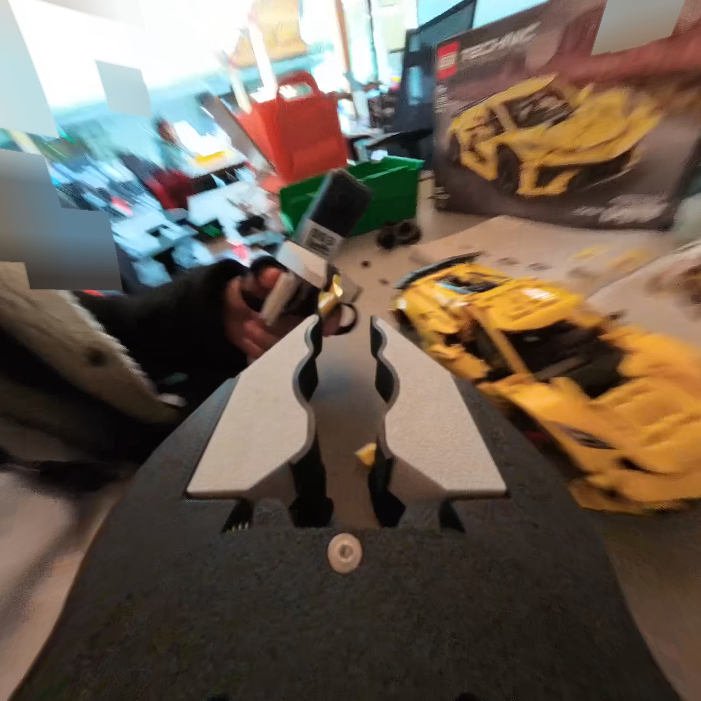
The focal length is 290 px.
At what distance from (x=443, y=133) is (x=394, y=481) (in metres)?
0.67

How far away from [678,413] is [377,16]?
6.54 metres

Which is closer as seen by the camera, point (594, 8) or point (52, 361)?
point (52, 361)

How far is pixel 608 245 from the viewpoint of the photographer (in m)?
0.36

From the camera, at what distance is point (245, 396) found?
8.7 centimetres

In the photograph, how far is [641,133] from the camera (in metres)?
0.35

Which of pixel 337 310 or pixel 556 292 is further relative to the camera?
pixel 556 292

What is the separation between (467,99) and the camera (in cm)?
49.1

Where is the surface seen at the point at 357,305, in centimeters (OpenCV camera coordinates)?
(1.1, -6.4, 41.6)

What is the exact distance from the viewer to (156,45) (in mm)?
3818

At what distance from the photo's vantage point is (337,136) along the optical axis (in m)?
1.04

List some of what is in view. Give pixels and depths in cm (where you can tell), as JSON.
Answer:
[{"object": "red bag", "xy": [295, 125], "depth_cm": 95.1}, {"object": "paper sheet", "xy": [531, 242], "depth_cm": 42.8}, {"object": "green bin", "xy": [375, 186]}, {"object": "partly built yellow lego car", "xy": [531, 364], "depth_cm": 21.5}, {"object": "lego box", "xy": [550, 133], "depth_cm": 42.3}]

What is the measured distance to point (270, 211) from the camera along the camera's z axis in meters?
0.98

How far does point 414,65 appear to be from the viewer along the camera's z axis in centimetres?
118.1

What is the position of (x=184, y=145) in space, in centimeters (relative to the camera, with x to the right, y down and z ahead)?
(-195.6, -242.2, 347.4)

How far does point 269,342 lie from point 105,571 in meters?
0.21

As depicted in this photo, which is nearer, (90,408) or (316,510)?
(316,510)

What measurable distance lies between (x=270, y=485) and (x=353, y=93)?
163.50 inches
